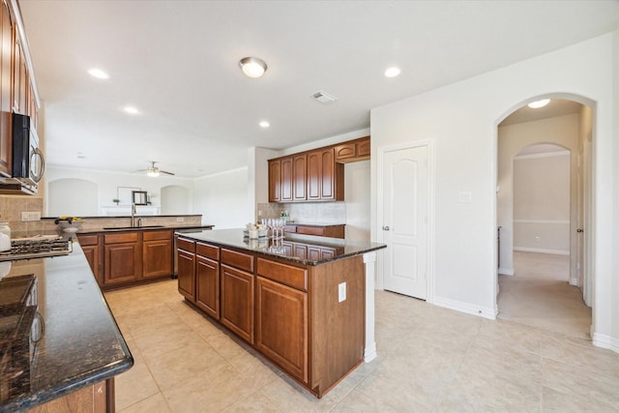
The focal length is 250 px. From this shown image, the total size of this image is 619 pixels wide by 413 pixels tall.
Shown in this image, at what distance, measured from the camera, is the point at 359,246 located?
2094 mm

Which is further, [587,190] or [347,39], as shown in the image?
[587,190]

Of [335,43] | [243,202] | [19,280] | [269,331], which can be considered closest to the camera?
[19,280]

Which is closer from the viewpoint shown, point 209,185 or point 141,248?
point 141,248

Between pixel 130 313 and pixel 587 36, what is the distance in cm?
533

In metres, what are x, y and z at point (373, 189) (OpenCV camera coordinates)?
(0.94, -0.25, 3.69)

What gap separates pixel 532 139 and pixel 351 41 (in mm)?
3842

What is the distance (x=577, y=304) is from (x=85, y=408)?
4.55 meters

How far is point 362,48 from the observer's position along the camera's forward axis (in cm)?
234

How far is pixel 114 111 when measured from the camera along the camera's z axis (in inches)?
148

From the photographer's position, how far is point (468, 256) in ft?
9.52

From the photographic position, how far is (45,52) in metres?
2.31

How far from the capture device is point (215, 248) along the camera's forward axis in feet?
8.21

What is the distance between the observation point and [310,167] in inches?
203

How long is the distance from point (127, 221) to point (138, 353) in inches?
115

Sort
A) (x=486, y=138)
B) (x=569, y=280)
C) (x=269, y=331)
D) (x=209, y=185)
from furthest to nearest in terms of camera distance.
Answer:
(x=209, y=185)
(x=569, y=280)
(x=486, y=138)
(x=269, y=331)

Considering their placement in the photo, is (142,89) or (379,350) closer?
(379,350)

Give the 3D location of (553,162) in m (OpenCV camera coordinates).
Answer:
(6.57, -1.20, 6.82)

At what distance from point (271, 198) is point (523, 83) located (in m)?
4.77

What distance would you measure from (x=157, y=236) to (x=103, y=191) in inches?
285

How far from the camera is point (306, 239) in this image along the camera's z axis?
2654 mm

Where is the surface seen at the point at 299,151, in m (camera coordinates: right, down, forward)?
(-0.24, -1.31, 6.00)

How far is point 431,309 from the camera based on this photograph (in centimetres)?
298
